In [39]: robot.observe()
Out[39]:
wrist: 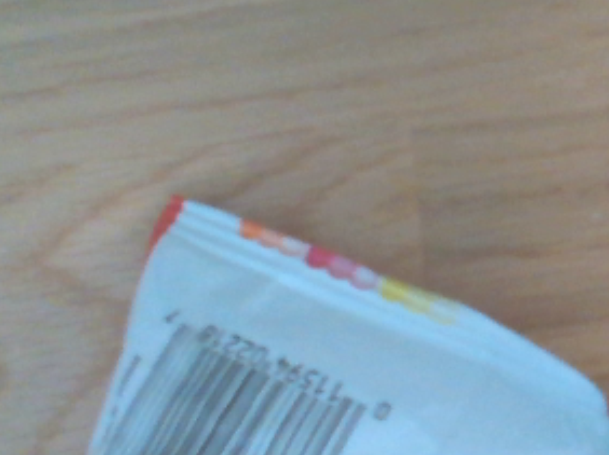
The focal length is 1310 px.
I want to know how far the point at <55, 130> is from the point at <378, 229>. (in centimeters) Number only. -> 5.0
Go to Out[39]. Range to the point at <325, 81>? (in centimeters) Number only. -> 19.1
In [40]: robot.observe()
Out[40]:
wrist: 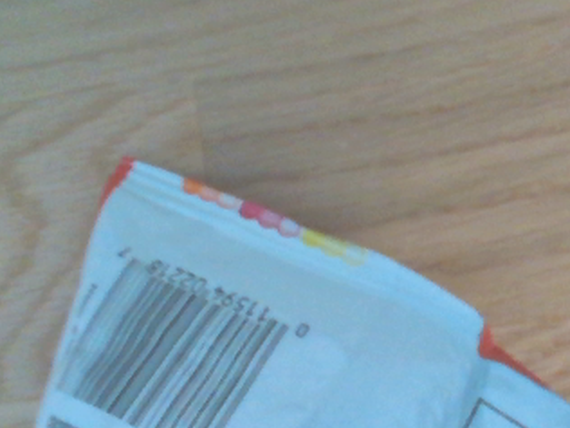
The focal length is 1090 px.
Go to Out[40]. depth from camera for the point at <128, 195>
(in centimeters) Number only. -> 18.2
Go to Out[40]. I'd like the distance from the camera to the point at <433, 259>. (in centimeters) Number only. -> 18.9
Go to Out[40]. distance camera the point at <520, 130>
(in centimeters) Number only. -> 18.8
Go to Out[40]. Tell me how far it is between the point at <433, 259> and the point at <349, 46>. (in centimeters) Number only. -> 4.1
